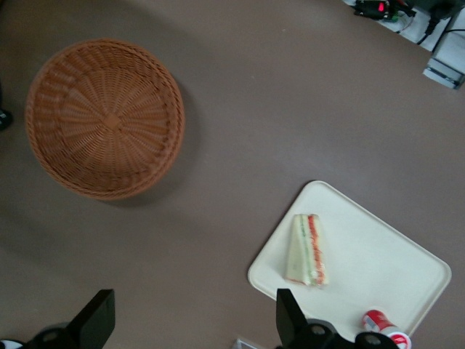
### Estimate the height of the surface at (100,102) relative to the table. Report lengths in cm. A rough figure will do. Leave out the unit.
2

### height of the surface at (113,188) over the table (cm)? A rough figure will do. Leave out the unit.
4

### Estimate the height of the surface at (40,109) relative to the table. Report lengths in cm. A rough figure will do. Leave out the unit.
4

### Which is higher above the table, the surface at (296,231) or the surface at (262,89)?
surface at (296,231)

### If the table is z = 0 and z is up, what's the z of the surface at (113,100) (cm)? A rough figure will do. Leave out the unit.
2

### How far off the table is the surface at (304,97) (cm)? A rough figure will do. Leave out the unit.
0

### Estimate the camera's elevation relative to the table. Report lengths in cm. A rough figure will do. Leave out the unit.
58

